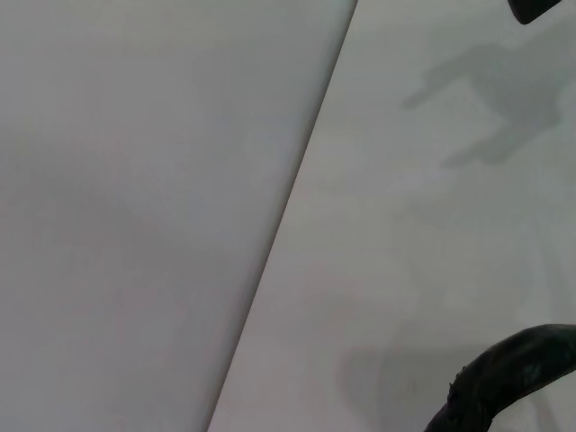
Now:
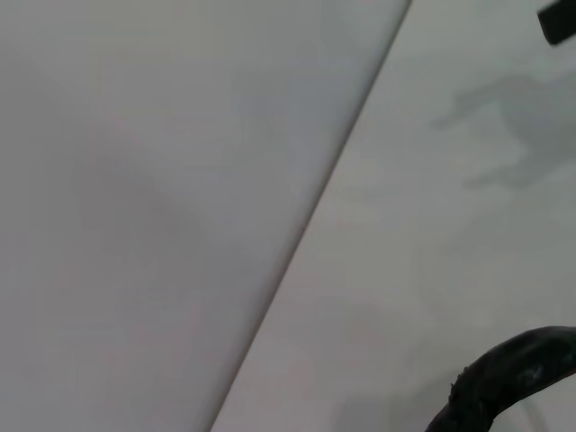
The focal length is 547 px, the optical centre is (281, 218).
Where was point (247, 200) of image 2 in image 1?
[214, 205]
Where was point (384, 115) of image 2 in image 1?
[350, 100]
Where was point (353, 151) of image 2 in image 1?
[321, 140]
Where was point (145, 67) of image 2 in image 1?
[86, 82]
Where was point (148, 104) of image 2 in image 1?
[95, 121]
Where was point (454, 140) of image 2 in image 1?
[422, 121]
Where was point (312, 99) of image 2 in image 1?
[273, 91]
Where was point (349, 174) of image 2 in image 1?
[319, 164]
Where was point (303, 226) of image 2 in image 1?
[277, 222]
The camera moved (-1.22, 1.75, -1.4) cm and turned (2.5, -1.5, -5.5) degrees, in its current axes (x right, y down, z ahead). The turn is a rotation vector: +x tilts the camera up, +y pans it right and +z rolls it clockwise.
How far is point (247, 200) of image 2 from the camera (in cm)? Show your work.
Same point in image 1: (214, 205)
Lens distortion: small
Without the rotation = (214, 205) rotated by (-2.5, 1.5, 5.5) degrees = (229, 223)
Shift in y = 223 - 200 = 23 px
Pixels from centre = 223 - 218 = 5 px
Depth = (focal length * move down - pixels from centre * move ahead) / shift = (547 * 1.75 - 5 * (-1.4)) / 23 = (957.25 - (-7)) / 23 = 964.25 / 23 = 41.9 cm
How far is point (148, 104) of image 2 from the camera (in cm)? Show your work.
Same point in image 1: (95, 121)
Lens distortion: small
Without the rotation = (95, 121) rotated by (-2.5, 1.5, 5.5) degrees = (121, 130)
Shift in x = 121 - 148 = -27 px
Pixels from centre = 121 - 281 = -160 px
Depth = (focal length * move right - pixels from centre * move ahead) / shift = (547 * (-1.22) - (-160) * (-1.4)) / (-27) = (-667.34 - 224) / (-27) = -891.34 / (-27) = 33.0 cm
